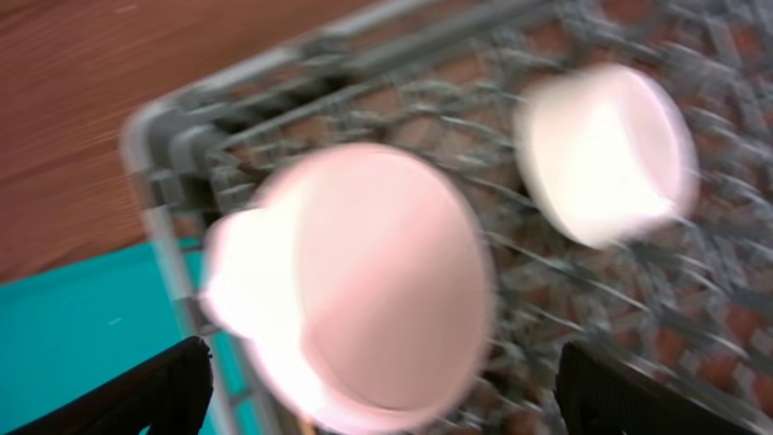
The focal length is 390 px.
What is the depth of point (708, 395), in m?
0.27
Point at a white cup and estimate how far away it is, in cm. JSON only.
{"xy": [605, 151], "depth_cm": 21.0}
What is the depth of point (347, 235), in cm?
21.7
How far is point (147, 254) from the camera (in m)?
0.38
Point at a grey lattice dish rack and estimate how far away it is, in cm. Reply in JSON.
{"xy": [406, 77], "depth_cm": 33.3}
